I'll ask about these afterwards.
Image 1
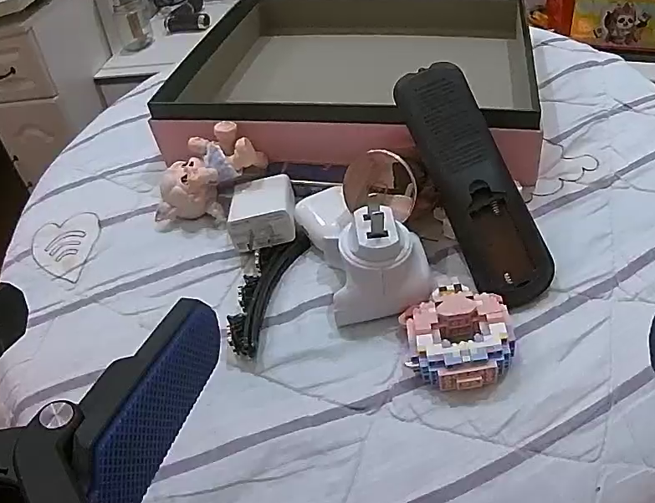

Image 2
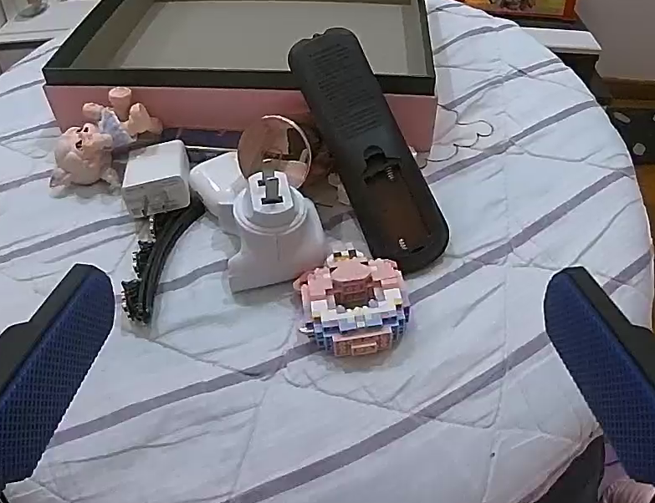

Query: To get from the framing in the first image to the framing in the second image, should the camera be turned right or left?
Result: right
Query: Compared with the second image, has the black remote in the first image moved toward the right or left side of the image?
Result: right
